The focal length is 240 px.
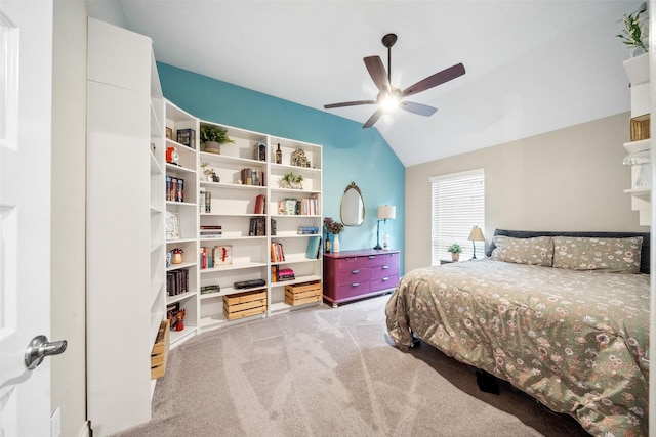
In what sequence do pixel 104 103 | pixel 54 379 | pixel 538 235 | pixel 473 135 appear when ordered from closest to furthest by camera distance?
1. pixel 54 379
2. pixel 104 103
3. pixel 538 235
4. pixel 473 135

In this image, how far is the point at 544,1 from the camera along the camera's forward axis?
74.7 inches

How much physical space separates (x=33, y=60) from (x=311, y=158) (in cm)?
304

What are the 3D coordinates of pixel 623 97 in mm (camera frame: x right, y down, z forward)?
(3010, -1231, 2482)

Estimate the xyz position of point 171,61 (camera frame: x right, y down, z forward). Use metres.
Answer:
(-1.68, -1.69, 2.63)

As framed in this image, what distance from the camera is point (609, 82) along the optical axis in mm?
2445

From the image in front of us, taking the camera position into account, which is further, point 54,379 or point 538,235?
point 538,235

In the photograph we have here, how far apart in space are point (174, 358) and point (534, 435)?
2576 mm

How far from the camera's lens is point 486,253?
3361mm

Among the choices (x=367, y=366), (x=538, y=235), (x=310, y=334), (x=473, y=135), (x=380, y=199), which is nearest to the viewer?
(x=367, y=366)

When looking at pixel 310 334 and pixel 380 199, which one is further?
pixel 380 199

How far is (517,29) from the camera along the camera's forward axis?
2.17 metres

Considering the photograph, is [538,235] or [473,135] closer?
[538,235]

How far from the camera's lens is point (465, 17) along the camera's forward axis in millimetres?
2045

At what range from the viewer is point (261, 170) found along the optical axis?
122 inches

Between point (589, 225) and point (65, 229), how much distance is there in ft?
14.8

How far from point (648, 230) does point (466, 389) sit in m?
2.57

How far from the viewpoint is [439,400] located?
1603mm

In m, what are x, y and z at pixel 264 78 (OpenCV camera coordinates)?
(-0.75, -1.67, 2.90)

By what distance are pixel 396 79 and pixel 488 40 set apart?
0.93 m

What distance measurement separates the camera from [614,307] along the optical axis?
1.32m

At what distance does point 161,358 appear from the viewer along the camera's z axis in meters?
1.74

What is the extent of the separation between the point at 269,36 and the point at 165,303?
2.62 metres
